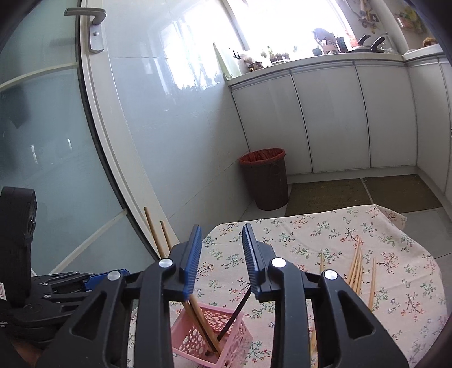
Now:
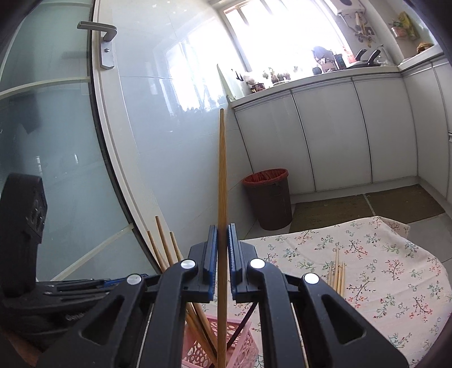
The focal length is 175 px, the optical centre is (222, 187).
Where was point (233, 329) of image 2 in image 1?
[226, 318]
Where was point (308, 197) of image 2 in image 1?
[305, 178]
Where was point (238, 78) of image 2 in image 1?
[235, 56]
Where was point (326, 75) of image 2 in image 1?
[327, 57]
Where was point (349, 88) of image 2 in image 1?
[350, 72]
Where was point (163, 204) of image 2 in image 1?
[158, 186]
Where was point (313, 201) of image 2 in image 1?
[310, 182]
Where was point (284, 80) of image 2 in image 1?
[283, 59]
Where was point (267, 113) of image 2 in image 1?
[265, 92]
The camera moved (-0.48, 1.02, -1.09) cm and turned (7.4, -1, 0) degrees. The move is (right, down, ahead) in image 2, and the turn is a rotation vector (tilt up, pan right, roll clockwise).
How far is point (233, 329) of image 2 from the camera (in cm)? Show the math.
Same point in image 1: (226, 318)
Lens distortion: too large to triangulate
Depth ≈ 15.8 cm
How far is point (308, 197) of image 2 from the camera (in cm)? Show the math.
Same point in image 1: (305, 178)
Lens distortion: too large to triangulate
Depth ≈ 105.1 cm
